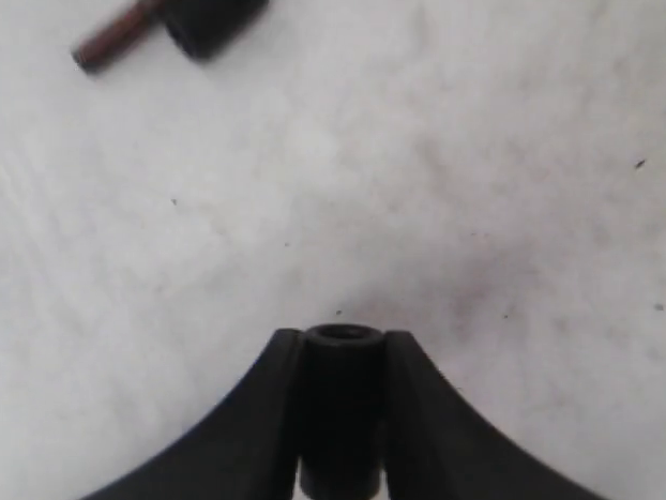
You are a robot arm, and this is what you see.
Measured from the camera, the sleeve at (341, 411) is 10.6 centimetres away.
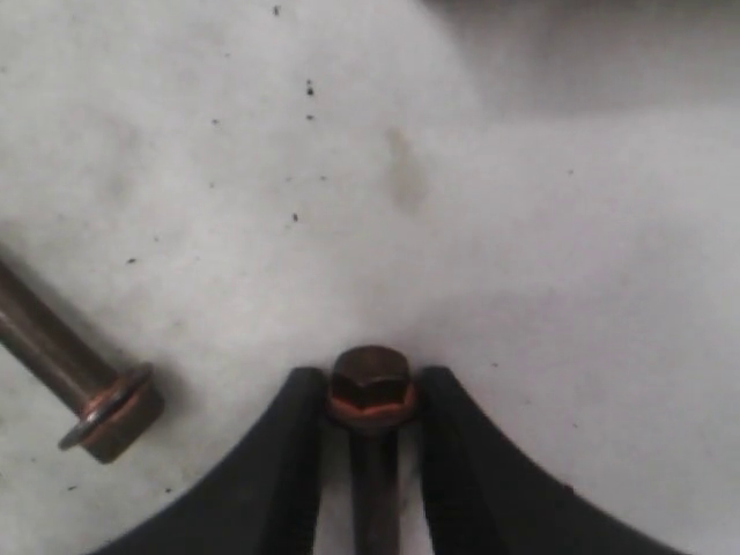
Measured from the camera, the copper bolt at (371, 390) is 10.6 centimetres away.
